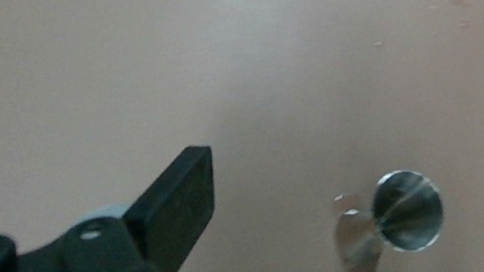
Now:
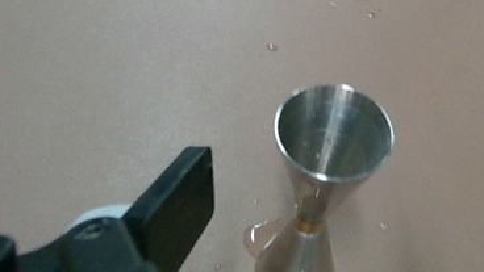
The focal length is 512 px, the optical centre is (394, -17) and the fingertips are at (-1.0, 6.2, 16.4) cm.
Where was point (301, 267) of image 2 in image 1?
[360, 252]
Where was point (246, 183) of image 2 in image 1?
[335, 161]
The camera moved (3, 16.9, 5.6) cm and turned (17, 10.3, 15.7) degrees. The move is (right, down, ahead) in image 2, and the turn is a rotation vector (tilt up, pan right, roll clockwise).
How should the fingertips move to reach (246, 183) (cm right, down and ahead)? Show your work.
Same point in image 1: (335, 161)
Lens distortion: small
With the camera's turn undone = (335, 161) rotated by (-17, -10.3, -15.7) degrees = (306, 392)
Disparity in y = 392 - 183 = 209 px
Pixels from centre = 392 - (-17) = 409 px
Depth = (focal length · move down - pixels from centre · move ahead) / disparity = (512 · 16.9 - 409 · 5.6) / 209 = (8652.8 - 2290.4) / 209 = 6362.4 / 209 = 30.4 cm
Right of the camera ≈ -8.9 cm
Down from the camera ≈ 12.0 cm
Offset = (right, down, depth) - fingertips = (-8.9, 12.0, 30.4) - (-1.0, 6.2, 16.4) = (-7.9, 5.8, 14.0) cm
Would closing now pinch that exact spot? no
